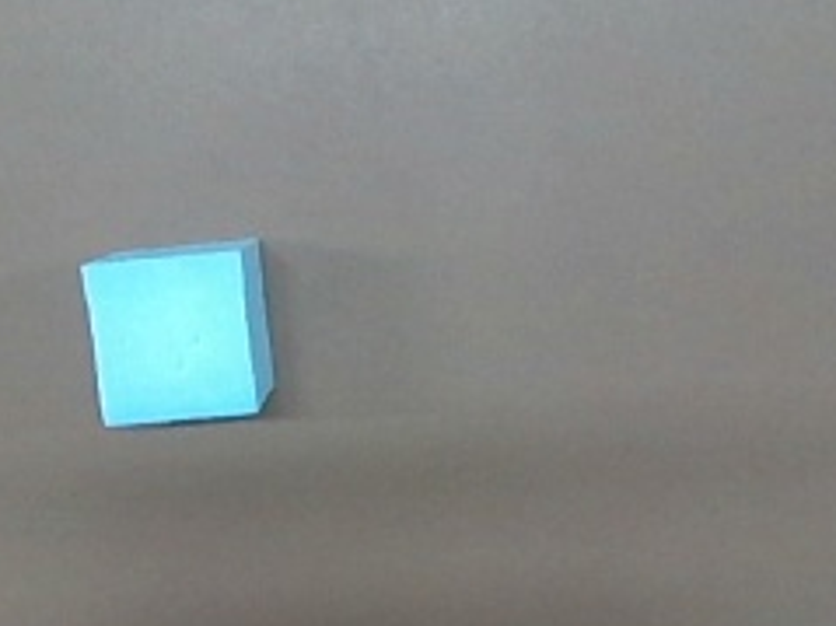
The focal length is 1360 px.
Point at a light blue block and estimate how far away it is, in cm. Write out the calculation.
Position in the image: (183, 333)
Endpoints: (96, 344), (266, 325)
Apparent size = √((266 − 96)² + (344 − 325)²) = 171 px
Real size ≈ 6.3 cm
Depth = focal length × real size ÷ apparent size = 1360 × 6.3 ÷ 171 = 50.1 cm
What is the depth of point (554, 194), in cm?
54.3
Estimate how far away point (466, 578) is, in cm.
58.0
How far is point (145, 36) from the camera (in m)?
0.54
